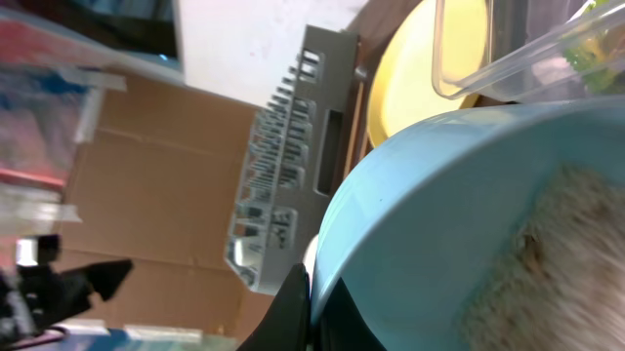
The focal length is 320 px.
**Question:** My fingers vs the yellow plate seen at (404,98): how far apart, left to right? Give it in mm. Roughly is fine.
**Answer:** 111 millimetres to the right or so.

**Question:** By how much should the gripper move forward to bring its tips level with the yellow plate? Give it in mm. Roughly is fine.
**Answer:** The yellow plate: 309 millimetres.

